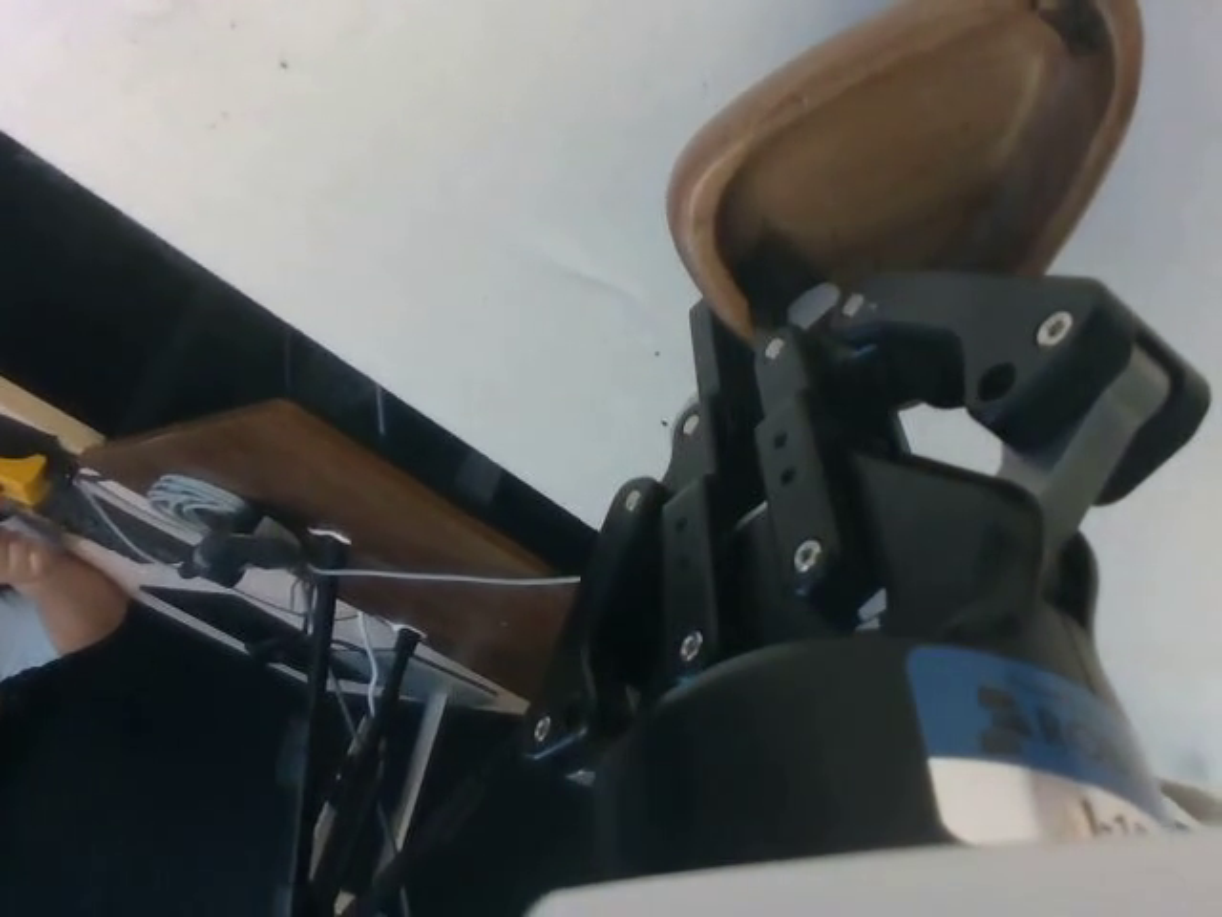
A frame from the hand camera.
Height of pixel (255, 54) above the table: 0.0 inches
